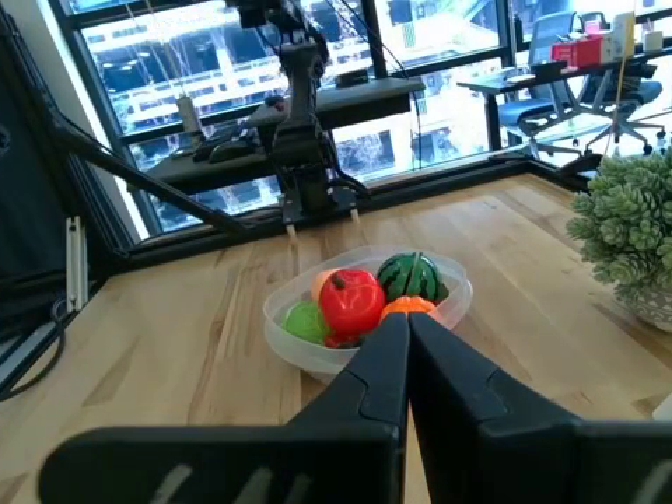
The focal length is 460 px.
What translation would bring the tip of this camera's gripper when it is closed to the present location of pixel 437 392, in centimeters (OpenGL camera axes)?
(-0.2, -0.4, 3.4)

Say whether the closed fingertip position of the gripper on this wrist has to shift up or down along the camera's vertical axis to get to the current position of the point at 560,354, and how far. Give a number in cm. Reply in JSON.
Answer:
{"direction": "down", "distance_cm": 6.1}

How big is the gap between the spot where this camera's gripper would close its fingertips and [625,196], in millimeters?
262

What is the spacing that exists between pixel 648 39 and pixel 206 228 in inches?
111.73

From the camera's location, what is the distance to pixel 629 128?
326.3 centimetres

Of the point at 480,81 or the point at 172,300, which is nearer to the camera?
the point at 172,300

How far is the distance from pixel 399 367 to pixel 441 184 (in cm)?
72.8

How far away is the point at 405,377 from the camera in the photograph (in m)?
0.072

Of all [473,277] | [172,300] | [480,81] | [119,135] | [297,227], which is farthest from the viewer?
[119,135]

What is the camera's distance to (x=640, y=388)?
0.293m

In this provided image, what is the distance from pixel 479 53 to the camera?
132.61 inches

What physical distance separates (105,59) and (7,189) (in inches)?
60.77

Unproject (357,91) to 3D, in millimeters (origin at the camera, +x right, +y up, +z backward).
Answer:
(66, 471, -1332)

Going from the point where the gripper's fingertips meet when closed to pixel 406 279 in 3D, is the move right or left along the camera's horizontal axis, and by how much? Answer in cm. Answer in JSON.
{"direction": "right", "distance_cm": 4.3}

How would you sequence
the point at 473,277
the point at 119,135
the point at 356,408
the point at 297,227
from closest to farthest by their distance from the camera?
1. the point at 356,408
2. the point at 473,277
3. the point at 297,227
4. the point at 119,135

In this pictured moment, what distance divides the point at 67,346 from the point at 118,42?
3442mm

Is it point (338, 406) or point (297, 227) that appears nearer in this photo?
point (338, 406)

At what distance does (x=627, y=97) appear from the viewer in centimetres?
321.3

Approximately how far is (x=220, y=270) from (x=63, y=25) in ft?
11.677

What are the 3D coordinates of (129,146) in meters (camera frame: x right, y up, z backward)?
(-1.579, 0.812, -3.599)

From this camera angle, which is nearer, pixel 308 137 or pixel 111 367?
pixel 111 367

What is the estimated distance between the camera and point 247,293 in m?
0.578

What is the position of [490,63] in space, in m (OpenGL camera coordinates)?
(1.188, 1.443, -3.391)

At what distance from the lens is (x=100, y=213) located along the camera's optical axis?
740 millimetres

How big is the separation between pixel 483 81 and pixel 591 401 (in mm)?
2795

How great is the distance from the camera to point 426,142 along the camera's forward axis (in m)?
3.502

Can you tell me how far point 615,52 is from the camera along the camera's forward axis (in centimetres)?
239.6
